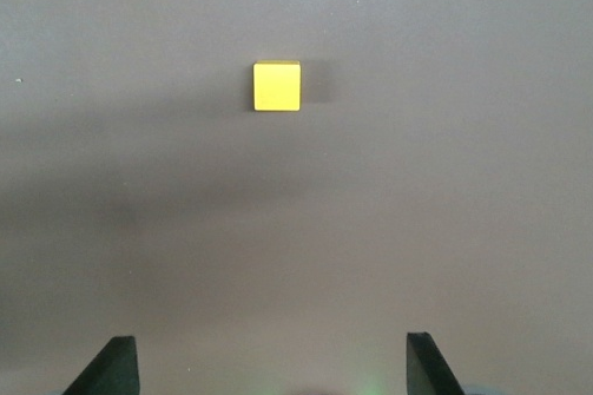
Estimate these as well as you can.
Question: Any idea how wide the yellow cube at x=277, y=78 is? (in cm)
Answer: 4.9 centimetres.

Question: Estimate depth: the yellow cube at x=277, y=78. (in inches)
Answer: 19.1 inches.

